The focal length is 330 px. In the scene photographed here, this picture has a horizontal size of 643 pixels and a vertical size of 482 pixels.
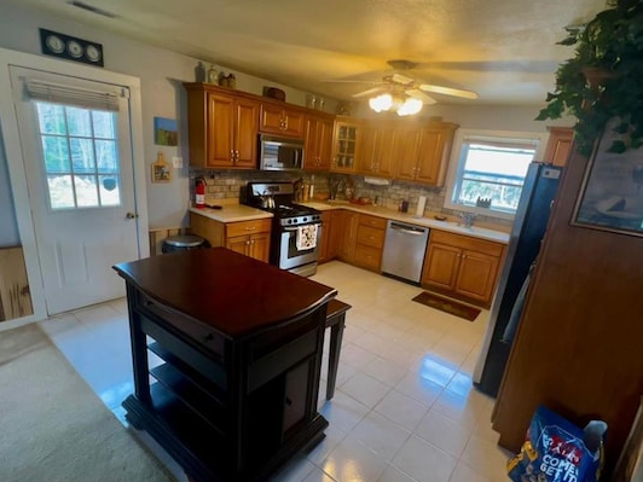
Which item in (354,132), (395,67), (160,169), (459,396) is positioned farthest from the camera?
(354,132)

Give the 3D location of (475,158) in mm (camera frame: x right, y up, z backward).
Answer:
(2042, 1075, -4290)

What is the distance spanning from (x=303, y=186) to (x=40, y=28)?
3.11 metres

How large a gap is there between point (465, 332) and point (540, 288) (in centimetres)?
174

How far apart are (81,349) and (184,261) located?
60.0 inches

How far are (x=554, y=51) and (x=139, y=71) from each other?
10.9ft

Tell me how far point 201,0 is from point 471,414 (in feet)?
10.2

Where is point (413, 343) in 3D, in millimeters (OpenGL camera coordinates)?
(868, -962, -2976)

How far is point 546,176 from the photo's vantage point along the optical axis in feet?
6.54

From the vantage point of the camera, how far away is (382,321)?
3339 millimetres

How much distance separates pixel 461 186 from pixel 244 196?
2.88 m

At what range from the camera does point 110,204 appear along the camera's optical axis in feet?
10.4

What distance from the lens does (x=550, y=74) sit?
2.55 metres

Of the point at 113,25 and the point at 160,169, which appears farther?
the point at 160,169

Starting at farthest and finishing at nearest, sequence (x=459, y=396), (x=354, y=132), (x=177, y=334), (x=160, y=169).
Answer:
1. (x=354, y=132)
2. (x=160, y=169)
3. (x=459, y=396)
4. (x=177, y=334)

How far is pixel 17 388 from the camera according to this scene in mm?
2159

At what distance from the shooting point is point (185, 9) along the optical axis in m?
2.17

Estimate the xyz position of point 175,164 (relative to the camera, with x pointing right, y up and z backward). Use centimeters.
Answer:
(-152, 79, -358)

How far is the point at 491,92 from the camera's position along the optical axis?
336 cm

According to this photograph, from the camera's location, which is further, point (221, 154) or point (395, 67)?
point (221, 154)

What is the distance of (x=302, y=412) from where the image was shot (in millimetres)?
1728

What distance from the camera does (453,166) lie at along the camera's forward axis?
4412 millimetres
